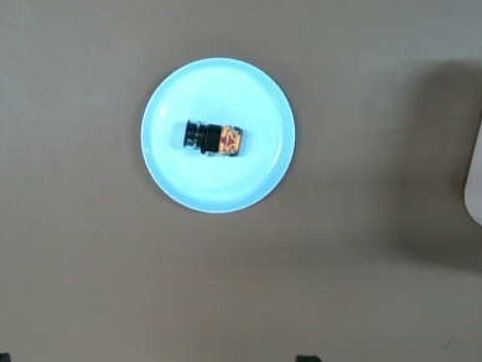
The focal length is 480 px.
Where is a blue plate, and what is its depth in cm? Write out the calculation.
Location: (213, 89)
Endpoints: (218, 58), (218, 212)
Apparent span = 212 − 58 = 154 px
Real span ≈ 18.6 cm
Distance = focal length × real span / apparent span = 480 × 18.6 / 154 = 58.0 cm
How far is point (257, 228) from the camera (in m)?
0.616
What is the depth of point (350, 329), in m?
0.633
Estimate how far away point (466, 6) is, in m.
0.571
